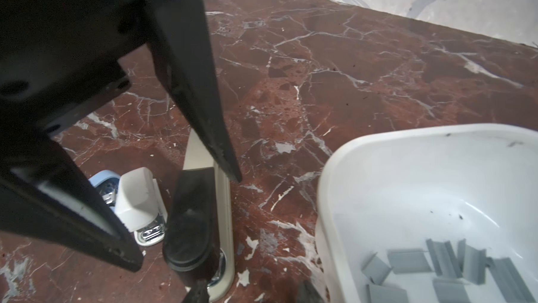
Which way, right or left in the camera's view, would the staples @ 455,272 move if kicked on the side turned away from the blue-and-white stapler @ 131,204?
left

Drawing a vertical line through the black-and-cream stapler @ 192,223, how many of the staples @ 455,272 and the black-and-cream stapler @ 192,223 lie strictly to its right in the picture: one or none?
one

